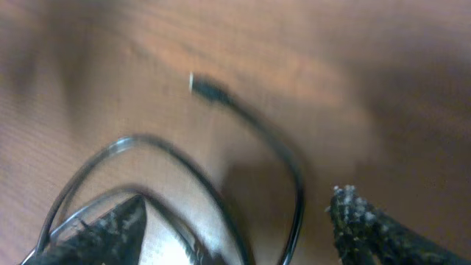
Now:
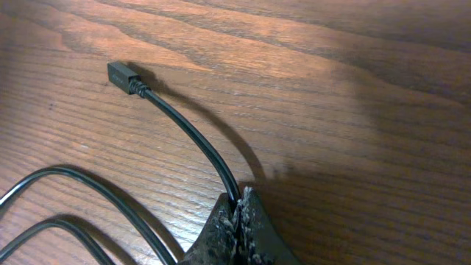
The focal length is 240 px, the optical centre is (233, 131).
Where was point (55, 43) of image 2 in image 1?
[125, 50]
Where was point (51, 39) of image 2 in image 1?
[122, 46]
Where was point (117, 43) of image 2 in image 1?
[177, 56]
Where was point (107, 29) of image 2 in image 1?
[169, 44]
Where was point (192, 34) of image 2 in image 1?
[238, 57]
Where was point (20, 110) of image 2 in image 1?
[93, 99]
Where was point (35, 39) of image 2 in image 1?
[108, 44]
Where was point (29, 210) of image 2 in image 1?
[99, 176]
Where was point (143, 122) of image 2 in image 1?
[195, 119]
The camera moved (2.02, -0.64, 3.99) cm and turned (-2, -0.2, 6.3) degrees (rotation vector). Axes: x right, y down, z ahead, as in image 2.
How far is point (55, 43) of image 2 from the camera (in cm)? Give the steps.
In image 1: (125, 50)
Lens distortion: small
With the camera's turn undone = (125, 50) rotated by (2, 0.2, -6.3) degrees = (116, 53)
Disparity in x = 116 − 55 = 61 px
Pixels from centre = 116 − 233 = -117 px
Depth = (focal length × move right − pixels from centre × move ahead) ÷ disparity = (240 × 2.02 − (-117) × 3.99) ÷ 61 = (484.8 − (-466.83)) ÷ 61 = 951.63 ÷ 61 = 15.6 cm
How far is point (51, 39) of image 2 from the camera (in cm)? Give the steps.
In image 1: (122, 46)
Lens distortion: small
With the camera's turn undone = (122, 46) rotated by (2, 0.2, -6.3) degrees = (112, 49)
Disparity in x = 112 − 51 = 61 px
Pixels from centre = 112 − 233 = -121 px
Depth = (focal length × move right − pixels from centre × move ahead) ÷ disparity = (240 × 2.02 − (-121) × 3.99) ÷ 61 = (484.8 − (-482.79)) ÷ 61 = 967.59 ÷ 61 = 15.9 cm
